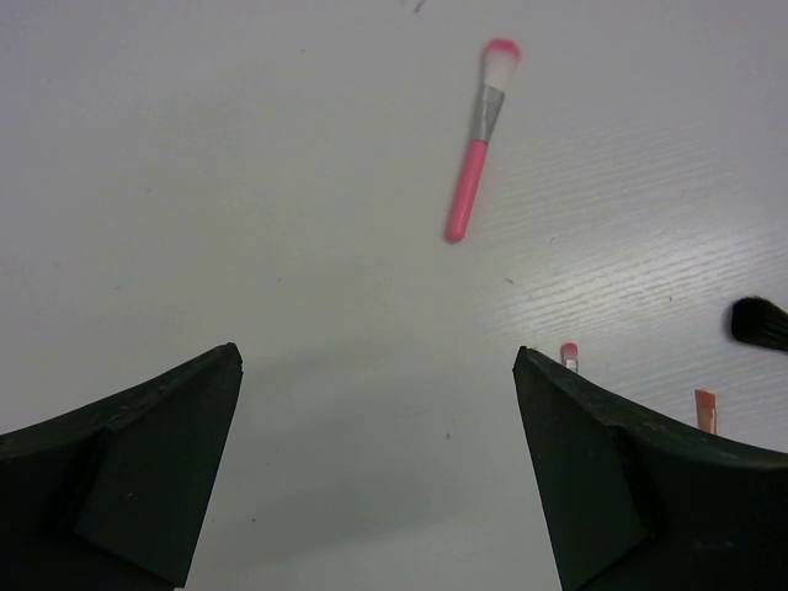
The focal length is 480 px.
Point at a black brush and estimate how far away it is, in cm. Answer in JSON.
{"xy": [759, 323], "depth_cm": 25.1}
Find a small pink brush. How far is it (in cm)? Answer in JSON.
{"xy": [501, 52], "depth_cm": 28.6}
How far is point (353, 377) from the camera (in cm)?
27.8
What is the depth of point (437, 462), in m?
0.27
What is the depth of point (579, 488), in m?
0.10
